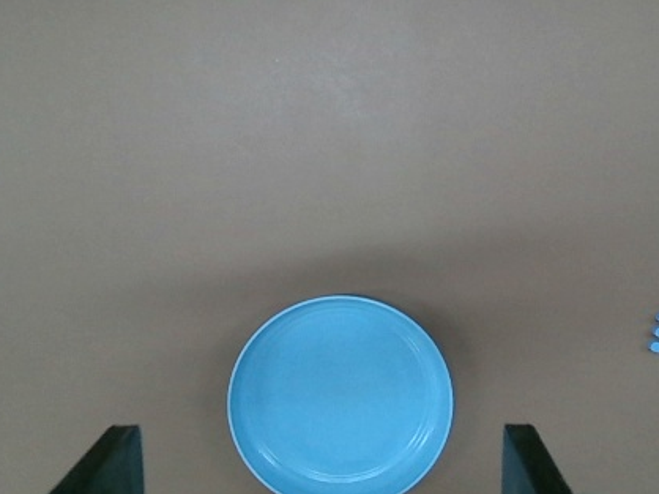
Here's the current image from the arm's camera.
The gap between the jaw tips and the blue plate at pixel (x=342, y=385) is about 0.401 m.
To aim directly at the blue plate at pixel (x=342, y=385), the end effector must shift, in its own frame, down.
